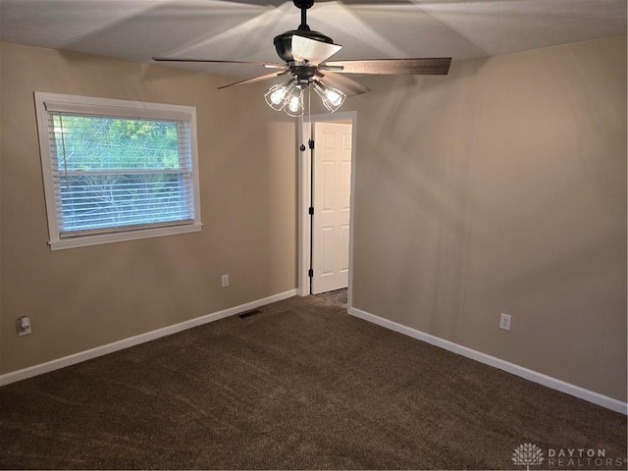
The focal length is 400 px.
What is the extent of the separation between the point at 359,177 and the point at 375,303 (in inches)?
48.5

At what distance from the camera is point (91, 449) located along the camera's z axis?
7.15 feet

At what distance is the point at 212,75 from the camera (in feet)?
11.7

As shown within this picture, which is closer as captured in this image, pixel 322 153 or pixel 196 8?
pixel 196 8

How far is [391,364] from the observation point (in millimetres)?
3121

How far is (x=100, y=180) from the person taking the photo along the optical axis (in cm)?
306

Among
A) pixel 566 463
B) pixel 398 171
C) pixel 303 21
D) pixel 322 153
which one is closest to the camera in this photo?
pixel 303 21

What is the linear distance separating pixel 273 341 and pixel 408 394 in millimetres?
1257

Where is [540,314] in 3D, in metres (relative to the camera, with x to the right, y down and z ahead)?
(1.60, 0.56, 2.83)

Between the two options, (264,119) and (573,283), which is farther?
(264,119)

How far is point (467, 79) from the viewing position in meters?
2.98

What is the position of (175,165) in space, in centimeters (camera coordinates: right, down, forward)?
(-121, -61, 348)

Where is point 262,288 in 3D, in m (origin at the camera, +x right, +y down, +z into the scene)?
(-0.56, 0.58, 4.33)

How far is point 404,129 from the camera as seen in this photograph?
3402mm

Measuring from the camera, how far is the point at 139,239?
131 inches

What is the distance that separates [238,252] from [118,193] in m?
1.29

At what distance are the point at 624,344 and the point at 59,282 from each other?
3.85m

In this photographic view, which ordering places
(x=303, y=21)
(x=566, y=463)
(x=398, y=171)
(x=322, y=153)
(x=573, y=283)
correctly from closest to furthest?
(x=303, y=21)
(x=566, y=463)
(x=573, y=283)
(x=398, y=171)
(x=322, y=153)

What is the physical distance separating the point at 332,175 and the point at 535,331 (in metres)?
2.57

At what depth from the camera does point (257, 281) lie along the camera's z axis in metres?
4.27

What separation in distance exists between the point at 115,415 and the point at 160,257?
4.49ft

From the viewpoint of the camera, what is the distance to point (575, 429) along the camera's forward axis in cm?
239

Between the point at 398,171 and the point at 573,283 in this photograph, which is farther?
the point at 398,171
